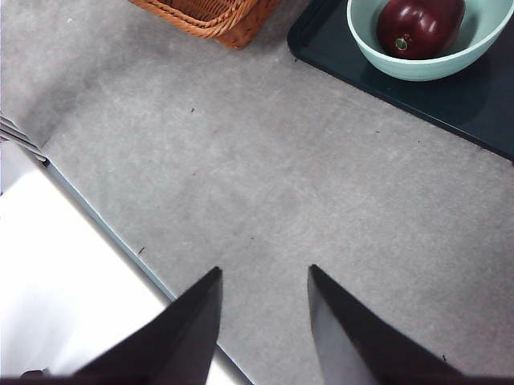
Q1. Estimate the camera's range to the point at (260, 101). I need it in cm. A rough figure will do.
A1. About 37 centimeters

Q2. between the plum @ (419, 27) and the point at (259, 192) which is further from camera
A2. The point at (259, 192)

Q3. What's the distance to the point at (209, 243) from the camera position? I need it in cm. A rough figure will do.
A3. About 34 centimeters

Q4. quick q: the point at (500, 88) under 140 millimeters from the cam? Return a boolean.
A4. False

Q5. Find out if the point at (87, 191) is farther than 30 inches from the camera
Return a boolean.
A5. False

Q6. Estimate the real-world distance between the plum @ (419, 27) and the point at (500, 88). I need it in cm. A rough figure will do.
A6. About 8 centimeters

